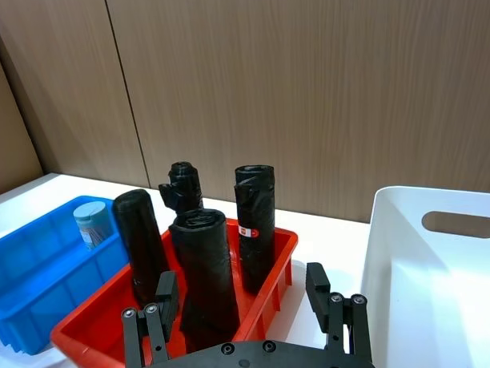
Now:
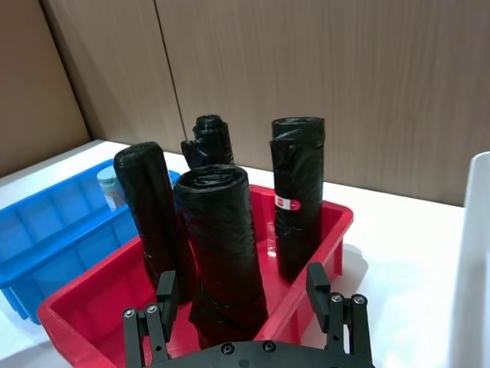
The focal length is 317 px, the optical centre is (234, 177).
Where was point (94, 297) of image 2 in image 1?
[92, 322]
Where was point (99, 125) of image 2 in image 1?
[54, 160]
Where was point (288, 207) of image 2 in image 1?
[249, 234]
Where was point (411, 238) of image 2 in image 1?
[341, 252]
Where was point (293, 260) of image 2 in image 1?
[255, 275]
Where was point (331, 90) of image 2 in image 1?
[275, 136]
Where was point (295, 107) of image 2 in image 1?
[246, 148]
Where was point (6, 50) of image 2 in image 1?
out of view
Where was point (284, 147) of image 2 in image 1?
[245, 190]
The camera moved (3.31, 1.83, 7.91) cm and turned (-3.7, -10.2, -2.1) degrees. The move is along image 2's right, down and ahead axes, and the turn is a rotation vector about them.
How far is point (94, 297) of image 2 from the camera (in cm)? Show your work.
Same point in image 1: (92, 322)
Lens distortion: small
Corrected for the turn = (92, 322) rotated by (3.7, 10.2, 2.1) degrees = (154, 286)
Shift in x = 154 - 94 = 60 px
Pixels from centre = 154 - 234 = -80 px
Depth = (focal length × move right - pixels from centre × move ahead) / shift = (317 × 3.31 - (-80) × 7.91) / 60 = (1049.27 - (-632.8)) / 60 = 1682.07 / 60 = 28.0 cm
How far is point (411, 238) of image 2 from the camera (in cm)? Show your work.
Same point in image 1: (341, 252)
Lens distortion: small
Corrected for the turn = (341, 252) rotated by (3.7, 10.2, 2.1) degrees = (404, 241)
Shift in x = 404 - 411 = -7 px, too small to triangulate
Estimated depth ≈ 35.8 cm
